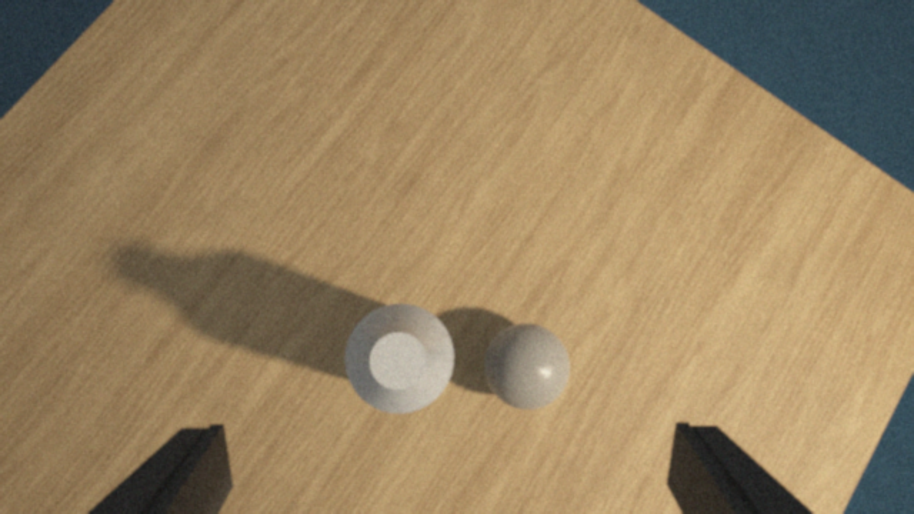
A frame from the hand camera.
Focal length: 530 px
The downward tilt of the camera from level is 80 deg.
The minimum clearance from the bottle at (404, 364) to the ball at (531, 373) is 0.033 m.
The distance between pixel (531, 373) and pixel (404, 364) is 0.147 m.
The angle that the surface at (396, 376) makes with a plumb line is 90 deg.
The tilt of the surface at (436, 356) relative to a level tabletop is 59 deg.
